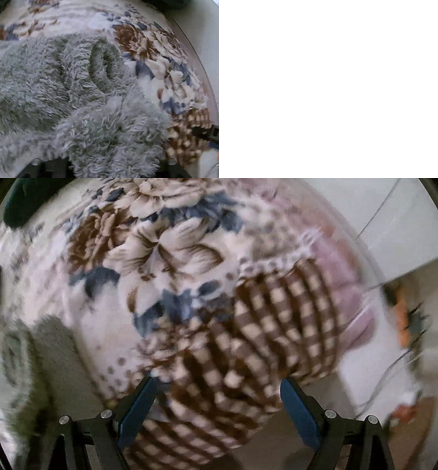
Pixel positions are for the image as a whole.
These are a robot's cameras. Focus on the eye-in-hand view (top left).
> the depth at the surface at x=183, y=78?
10.4 inches
> The surface at x=156, y=9 further away than the surface at x=161, y=73? Return a boolean.
True
> Could you estimate how far the surface at x=37, y=30 is from the camera?
7.9 inches
> Looking from the camera, how much further away is the surface at x=172, y=27 than the surface at x=26, y=33?
9.4 inches
> Tell me how far into the scene the surface at x=39, y=11 sits, measured from the camera.
8.7 inches
> I need the actual distance from the surface at x=26, y=33 to the surface at x=156, y=9, not the on-screen one.
21.8 inches
> Calculate the distance from the surface at x=39, y=11 to the surface at x=183, y=78.
16.9 inches
> I'd like to know the distance between the surface at x=161, y=73 and the surface at x=37, y=30.
11.8 inches
